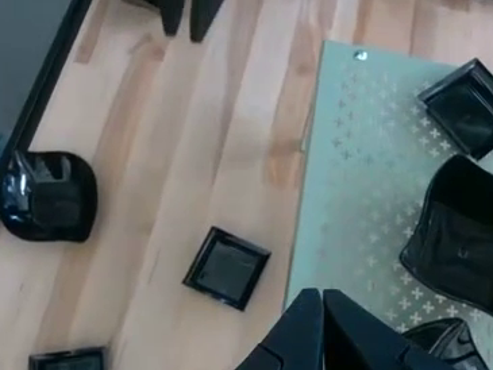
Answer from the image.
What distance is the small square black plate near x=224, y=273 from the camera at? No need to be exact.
Its depth is about 41cm.
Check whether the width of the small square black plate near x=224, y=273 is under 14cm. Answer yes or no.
yes
